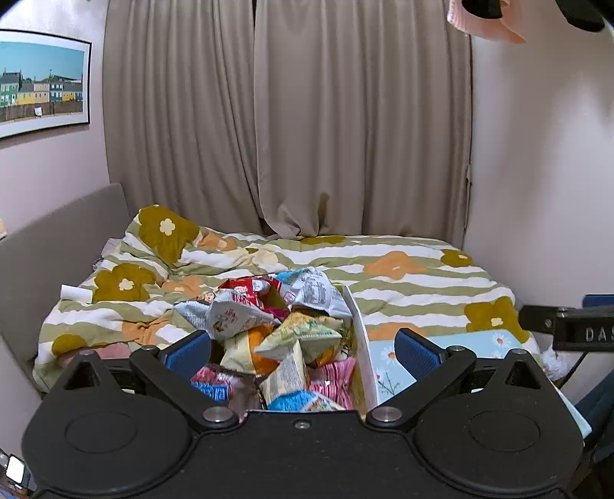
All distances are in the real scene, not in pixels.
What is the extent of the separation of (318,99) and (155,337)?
1.28 meters

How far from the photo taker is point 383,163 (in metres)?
1.48

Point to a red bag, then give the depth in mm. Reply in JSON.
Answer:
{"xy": [250, 287], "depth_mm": 477}

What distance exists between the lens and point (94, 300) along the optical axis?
2.763 ft

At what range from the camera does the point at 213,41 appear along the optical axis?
3.630 feet

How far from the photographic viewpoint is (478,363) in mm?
86

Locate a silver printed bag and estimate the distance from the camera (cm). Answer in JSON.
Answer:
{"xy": [316, 289], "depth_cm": 42.4}

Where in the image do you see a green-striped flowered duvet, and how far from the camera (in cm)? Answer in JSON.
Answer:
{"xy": [403, 276], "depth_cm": 114.1}

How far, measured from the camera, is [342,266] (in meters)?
1.24

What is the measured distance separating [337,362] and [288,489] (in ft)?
1.32

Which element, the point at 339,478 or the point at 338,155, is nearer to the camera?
the point at 339,478

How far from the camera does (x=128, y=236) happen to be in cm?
116.6

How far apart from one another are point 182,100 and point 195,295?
106.1 cm

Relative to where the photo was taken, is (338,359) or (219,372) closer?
(219,372)

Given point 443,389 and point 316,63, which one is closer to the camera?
point 443,389

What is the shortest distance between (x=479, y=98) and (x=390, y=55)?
0.55 meters

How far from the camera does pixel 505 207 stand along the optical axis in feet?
3.71

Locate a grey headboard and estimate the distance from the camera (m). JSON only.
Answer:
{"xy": [57, 245], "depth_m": 0.891}

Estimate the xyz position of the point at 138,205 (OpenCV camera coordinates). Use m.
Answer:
(-1.004, -0.367, 1.510)

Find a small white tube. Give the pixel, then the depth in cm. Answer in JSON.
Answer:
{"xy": [77, 293], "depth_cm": 79.0}

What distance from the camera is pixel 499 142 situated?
3.609 feet

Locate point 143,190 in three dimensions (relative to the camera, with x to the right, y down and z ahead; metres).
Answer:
(-0.959, -0.453, 1.484)
